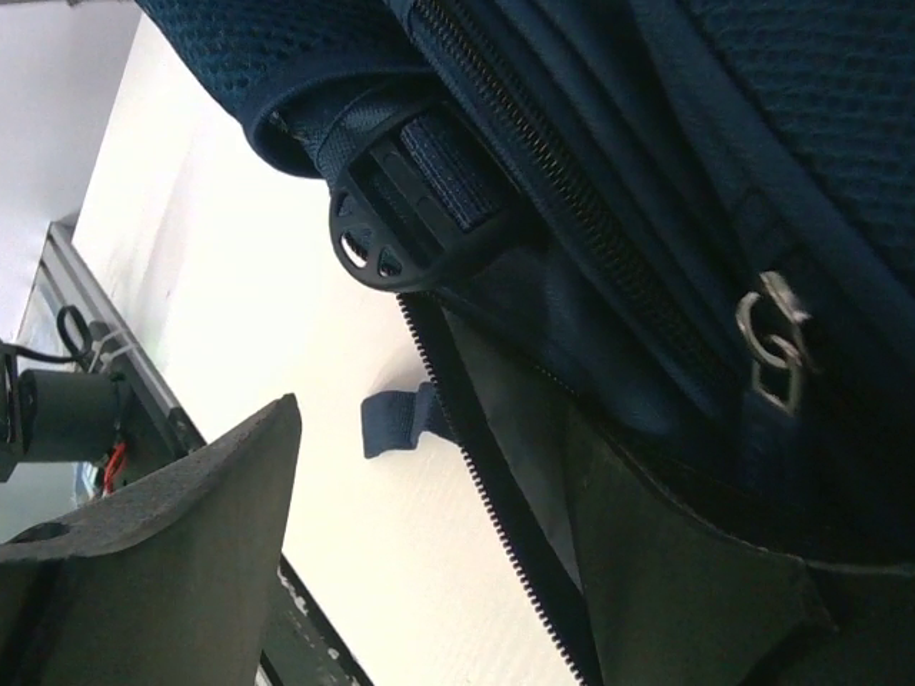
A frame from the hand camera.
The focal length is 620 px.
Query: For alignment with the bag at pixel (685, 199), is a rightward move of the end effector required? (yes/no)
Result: Yes
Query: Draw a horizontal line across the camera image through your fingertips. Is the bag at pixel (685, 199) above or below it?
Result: Above
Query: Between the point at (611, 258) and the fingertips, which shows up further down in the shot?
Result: The fingertips
